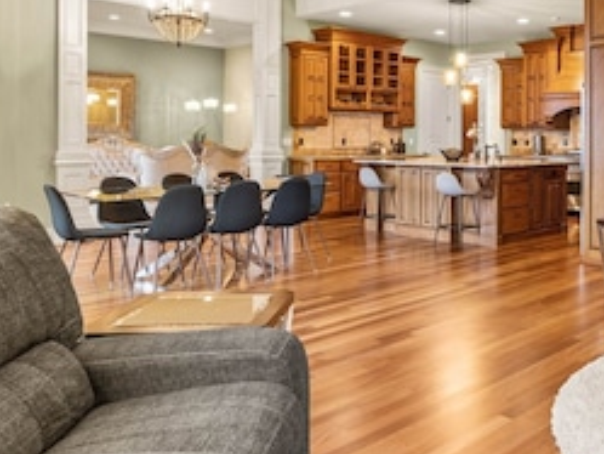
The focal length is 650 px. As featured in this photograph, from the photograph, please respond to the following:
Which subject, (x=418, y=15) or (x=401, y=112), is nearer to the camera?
(x=418, y=15)

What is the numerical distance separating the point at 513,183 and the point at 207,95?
6.67 m

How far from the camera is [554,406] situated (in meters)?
2.81

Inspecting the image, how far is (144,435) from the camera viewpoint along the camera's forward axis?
1.77 meters

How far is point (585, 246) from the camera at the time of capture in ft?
18.7

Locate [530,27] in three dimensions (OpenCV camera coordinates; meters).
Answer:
(3.50, -3.08, 9.26)

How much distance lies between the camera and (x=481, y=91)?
438 inches

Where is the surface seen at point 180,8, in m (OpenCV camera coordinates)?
(-1.07, -2.10, 6.48)

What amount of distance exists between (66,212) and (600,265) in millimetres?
4430

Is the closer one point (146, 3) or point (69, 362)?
point (69, 362)

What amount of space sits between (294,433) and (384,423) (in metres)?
1.12

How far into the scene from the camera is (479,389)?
3.10 meters

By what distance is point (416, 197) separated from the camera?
7.75 metres

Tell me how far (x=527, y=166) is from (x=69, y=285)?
5.75 meters

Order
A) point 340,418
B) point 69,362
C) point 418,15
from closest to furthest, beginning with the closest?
point 69,362 < point 340,418 < point 418,15

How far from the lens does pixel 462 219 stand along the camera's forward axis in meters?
7.30

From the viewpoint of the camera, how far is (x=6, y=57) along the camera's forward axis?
7.07 meters

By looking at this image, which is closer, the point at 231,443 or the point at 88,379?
the point at 231,443

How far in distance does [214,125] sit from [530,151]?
5.58 meters

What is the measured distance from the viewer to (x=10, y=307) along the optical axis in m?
1.99

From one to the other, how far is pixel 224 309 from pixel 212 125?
32.2 ft

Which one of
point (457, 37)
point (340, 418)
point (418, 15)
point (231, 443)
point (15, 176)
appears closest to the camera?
point (231, 443)

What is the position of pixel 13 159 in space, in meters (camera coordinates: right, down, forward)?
(-2.65, -0.73, 7.31)
